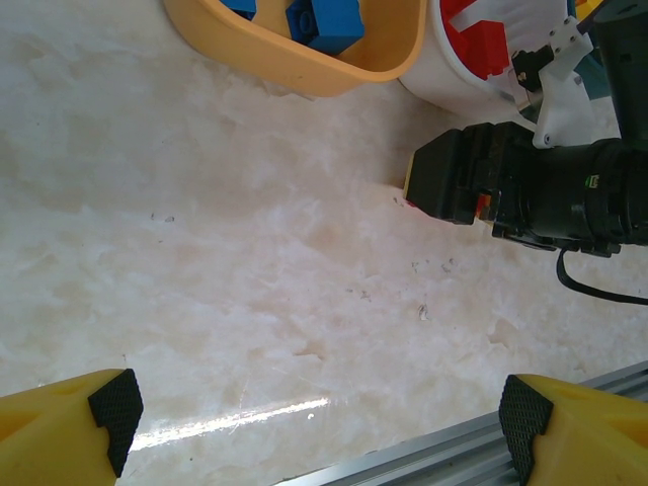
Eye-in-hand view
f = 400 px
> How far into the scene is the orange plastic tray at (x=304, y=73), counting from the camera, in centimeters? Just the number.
23.9
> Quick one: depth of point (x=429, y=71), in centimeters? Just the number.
29.6
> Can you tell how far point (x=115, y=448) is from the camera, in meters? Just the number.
0.085
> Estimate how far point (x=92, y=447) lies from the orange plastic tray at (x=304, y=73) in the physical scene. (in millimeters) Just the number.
220
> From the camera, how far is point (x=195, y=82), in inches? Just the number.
9.7
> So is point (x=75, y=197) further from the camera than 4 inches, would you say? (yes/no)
Yes
